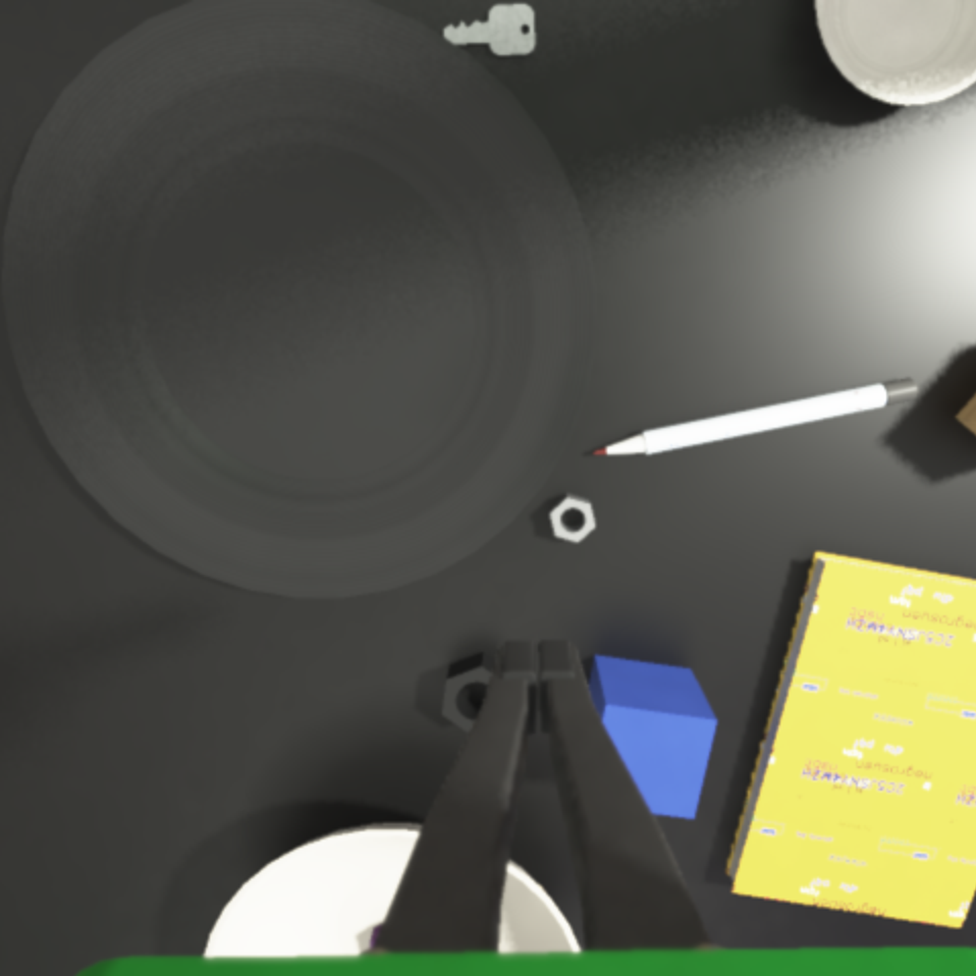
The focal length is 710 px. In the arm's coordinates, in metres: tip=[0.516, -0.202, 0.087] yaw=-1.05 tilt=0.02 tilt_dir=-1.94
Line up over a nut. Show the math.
Nut: pixel (581, 526)
Going straight down, the gripper lands at: (530, 512)
Error right in the image ≈ 0.024 m
Error up in the image ≈ -0.006 m
Image right, in the arm's axes = (cos(yaw), sin(yaw)) = (cos(-1.05), sin(-1.05)) = (0.498, -0.867)
Image up, in the arm's axes = (-sin(yaw), cos(yaw)) = (0.867, 0.498)
Move = error right × image right + error up × image up = 0.024 × (0.498, -0.867) + (-0.006) × (0.867, 0.498) = (0.007, -0.024) m
Goal = tip + move = (0.516, -0.202) + (0.007, -0.024) = (0.523, -0.226) m
Length of the move = √(0.007² + (-0.024)²) = 0.025 m
Lined up to begin with (within 0.02 m)? 0.025 ≥ 0.02, so no
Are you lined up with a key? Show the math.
Key: pixel (500, 31)
Going straight down, the gripper lands at: (530, 512)
Error right in the image ≈ -0.009 m
Error up in the image ≈ 0.208 m
Image right, in the arm's axes = (cos(yaw), sin(yaw)) = (cos(-1.05), sin(-1.05)) = (0.498, -0.867)
Image up, in the arm's axes = (-sin(yaw), cos(yaw)) = (0.867, 0.498)
Move = error right × image right + error up × image up = -0.009 × (0.498, -0.867) + 0.208 × (0.867, 0.498) = (0.176, 0.111) m
Goal = tip + move = (0.516, -0.202) + (0.176, 0.111) = (0.692, -0.091) m
Length of the move = √(0.176² + 0.111²) = 0.208 m
Lined up (within 0.02 m)? 0.208 ≥ 0.02, so no
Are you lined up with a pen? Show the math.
Pen: pixel (767, 418)
Going straight down, the gripper lands at: (530, 512)
Error right in the image ≈ 0.110 m
Error up in the image ≈ 0.044 m
Image right, in the arm's axes = (cos(yaw), sin(yaw)) = (cos(-1.05), sin(-1.05)) = (0.498, -0.867)
Image up, in the arm's axes = (-sin(yaw), cos(yaw)) = (0.867, 0.498)
Move = error right × image right + error up × image up = 0.110 × (0.498, -0.867) + 0.044 × (0.867, 0.498) = (0.093, -0.073) m
Goal = tip + move = (0.516, -0.202) + (0.093, -0.073) = (0.609, -0.275) m
Length of the move = √(0.093² + (-0.073)²) = 0.118 m
Lined up (within 0.02 m)? 0.118 ≥ 0.02, so no
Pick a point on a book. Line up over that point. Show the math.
Book: pixel (895, 738)
Going straight down, the gripper lands at: (530, 512)
Error right in the image ≈ 0.181 m
Error up in the image ≈ -0.117 m
Image right, in the arm's axes = (cos(yaw), sin(yaw)) = (cos(-1.05), sin(-1.05)) = (0.498, -0.867)
Image up, in the arm's axes = (-sin(yaw), cos(yaw)) = (0.867, 0.498)
Move = error right × image right + error up × image up = 0.181 × (0.498, -0.867) + (-0.117) × (0.867, 0.498) = (-0.011, -0.215) m
Goal = tip + move = (0.516, -0.202) + (-0.011, -0.215) = (0.505, -0.417) m
Length of the move = √((-0.011)² + (-0.215)²) = 0.215 m
Lined up to begin with (within 0.02 m)? 0.215 ≥ 0.02, so no
